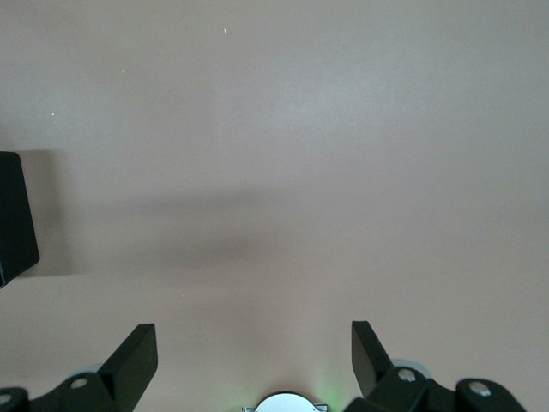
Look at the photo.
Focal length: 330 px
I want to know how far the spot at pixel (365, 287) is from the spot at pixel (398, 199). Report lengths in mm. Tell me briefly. roughly 192 millimetres
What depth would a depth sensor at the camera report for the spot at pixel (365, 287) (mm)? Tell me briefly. The spot at pixel (365, 287) sits about 679 millimetres away.
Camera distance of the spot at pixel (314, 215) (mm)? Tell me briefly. Looks like 649 millimetres.
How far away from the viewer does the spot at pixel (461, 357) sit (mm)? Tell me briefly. About 708 millimetres.
